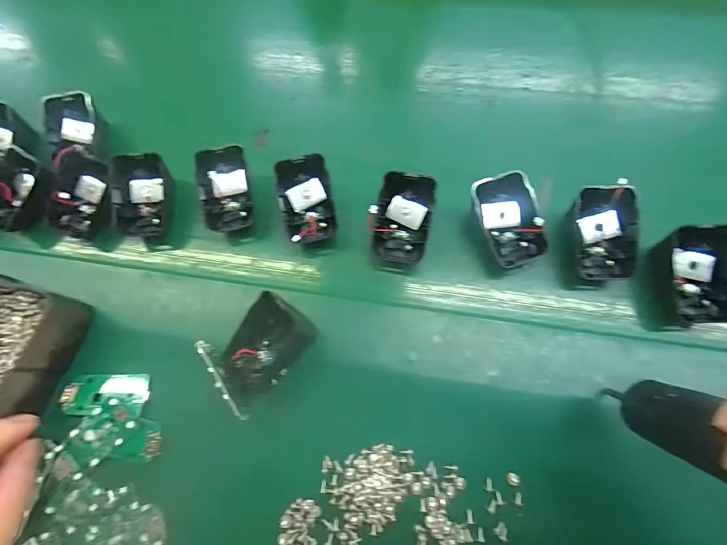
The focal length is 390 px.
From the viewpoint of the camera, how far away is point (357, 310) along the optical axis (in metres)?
0.313

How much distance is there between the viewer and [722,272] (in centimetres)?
28.5

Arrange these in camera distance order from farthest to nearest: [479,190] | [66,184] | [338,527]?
[66,184]
[479,190]
[338,527]

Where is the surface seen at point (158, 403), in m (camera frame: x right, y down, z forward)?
(-0.155, 0.099, 0.298)

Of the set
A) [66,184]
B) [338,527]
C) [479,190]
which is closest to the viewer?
[338,527]

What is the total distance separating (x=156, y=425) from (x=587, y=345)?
0.324 meters

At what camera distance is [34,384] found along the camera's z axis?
28.4cm

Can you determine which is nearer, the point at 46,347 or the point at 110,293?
the point at 46,347

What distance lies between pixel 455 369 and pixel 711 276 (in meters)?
0.200

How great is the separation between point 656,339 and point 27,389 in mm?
457

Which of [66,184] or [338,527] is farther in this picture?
[66,184]

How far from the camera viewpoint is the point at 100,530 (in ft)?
0.891

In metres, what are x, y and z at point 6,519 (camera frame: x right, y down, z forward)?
(-0.192, 0.133, 0.212)

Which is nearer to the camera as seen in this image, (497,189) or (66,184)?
(497,189)

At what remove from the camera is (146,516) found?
275mm

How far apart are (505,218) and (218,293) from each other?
0.783 ft

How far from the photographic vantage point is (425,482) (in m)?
0.270

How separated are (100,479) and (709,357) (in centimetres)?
44.4

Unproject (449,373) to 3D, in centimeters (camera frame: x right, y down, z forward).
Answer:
(6.3, 7.4, 29.0)

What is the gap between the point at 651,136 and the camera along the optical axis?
60.7cm

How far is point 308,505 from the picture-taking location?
0.270 metres

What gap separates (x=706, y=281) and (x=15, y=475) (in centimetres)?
46.2

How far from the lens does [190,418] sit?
302mm
